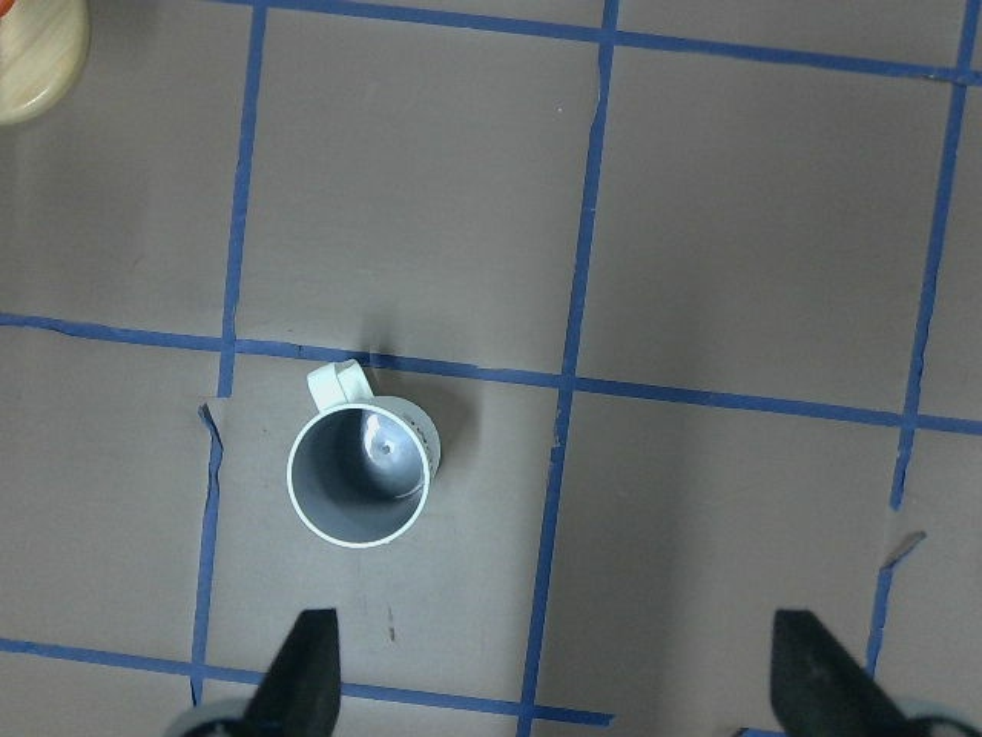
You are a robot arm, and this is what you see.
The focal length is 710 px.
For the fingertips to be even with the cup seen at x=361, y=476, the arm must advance 34 centimetres.
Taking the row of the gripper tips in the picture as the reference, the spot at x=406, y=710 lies below it.
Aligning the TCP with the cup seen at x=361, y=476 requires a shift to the left.
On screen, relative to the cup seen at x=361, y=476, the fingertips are lower.
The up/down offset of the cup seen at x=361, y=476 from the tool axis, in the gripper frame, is 5 centimetres down.
